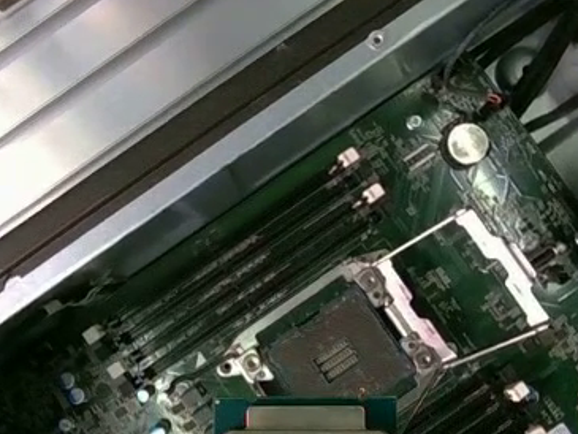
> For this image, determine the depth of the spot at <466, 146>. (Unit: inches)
12.3 in
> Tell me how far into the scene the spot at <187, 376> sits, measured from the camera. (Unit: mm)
305 mm
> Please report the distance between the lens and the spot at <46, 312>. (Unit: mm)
265 mm
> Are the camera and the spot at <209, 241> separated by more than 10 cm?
yes
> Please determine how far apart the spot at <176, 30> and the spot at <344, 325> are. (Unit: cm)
17.6 cm
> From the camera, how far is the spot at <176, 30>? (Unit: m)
0.333 m
